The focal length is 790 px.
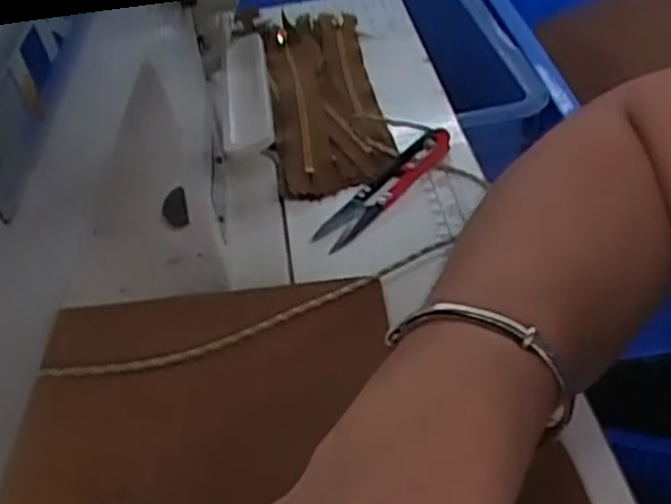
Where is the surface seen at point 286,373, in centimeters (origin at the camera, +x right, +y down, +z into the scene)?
(-2.1, 5.1, 33.4)

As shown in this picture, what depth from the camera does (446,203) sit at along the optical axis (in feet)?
1.373

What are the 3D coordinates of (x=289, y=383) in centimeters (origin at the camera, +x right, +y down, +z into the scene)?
(-2.0, 5.5, 33.3)

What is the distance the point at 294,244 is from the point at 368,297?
0.210 ft

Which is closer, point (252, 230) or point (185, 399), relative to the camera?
point (185, 399)

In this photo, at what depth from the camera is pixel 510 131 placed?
0.599 m

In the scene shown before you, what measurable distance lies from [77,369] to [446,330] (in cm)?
16.5

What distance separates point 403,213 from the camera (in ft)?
1.325

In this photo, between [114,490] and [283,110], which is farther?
[283,110]

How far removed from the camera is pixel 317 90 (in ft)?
1.640

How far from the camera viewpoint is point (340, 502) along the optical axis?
0.686 ft

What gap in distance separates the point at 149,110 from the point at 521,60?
390mm

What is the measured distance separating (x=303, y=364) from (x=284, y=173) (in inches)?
5.50

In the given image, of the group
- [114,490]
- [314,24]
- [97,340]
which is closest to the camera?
[114,490]

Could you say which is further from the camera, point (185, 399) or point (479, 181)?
point (479, 181)

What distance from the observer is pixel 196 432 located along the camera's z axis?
0.318 metres

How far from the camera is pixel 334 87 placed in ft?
1.661

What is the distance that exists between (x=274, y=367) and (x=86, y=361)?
8.0 centimetres

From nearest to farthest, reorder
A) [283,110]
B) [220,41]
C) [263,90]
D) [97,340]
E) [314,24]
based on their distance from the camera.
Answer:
[97,340], [263,90], [220,41], [283,110], [314,24]

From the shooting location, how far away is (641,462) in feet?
2.425

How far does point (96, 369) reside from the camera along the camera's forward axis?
33.1 cm

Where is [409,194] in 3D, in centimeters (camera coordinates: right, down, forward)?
(3.9, -3.1, 41.7)

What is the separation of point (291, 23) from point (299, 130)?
141 mm
